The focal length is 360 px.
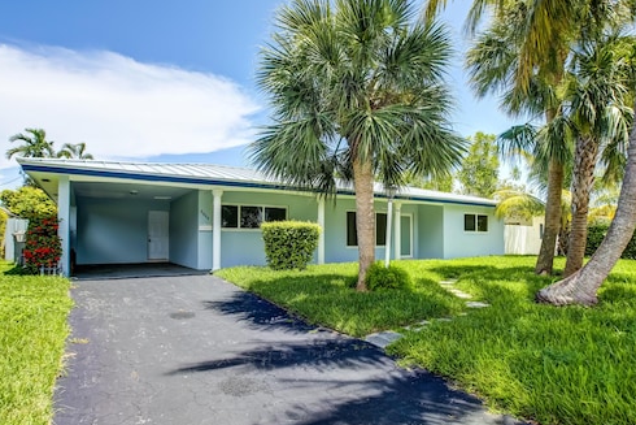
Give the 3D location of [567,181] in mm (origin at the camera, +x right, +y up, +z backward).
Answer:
(12207, 1498, -17151)

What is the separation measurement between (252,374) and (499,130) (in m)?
10.2

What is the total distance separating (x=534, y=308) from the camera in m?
5.52

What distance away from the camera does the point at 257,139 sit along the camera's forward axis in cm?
783

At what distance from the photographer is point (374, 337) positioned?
495 cm

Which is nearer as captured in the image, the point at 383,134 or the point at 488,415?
the point at 488,415

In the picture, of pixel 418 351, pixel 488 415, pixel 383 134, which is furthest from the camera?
pixel 383 134

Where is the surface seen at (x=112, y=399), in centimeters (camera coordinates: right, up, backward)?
(-183, -168, -325)

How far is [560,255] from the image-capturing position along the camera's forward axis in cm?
1661

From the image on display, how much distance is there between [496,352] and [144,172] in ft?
31.4

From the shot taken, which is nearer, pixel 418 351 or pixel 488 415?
pixel 488 415

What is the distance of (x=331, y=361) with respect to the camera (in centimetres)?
411

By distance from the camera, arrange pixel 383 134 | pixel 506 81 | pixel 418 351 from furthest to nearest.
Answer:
pixel 506 81, pixel 383 134, pixel 418 351

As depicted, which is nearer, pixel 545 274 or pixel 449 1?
pixel 449 1

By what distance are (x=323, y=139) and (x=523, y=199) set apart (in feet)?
44.6

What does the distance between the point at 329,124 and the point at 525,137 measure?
574 cm

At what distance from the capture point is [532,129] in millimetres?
9490

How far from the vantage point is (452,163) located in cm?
748

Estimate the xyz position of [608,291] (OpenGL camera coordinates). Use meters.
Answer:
(5.67, -1.55, -6.70)

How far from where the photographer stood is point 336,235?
1438 centimetres

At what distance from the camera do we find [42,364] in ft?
12.5

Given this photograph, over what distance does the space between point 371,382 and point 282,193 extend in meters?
9.96

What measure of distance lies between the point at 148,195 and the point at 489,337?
506 inches
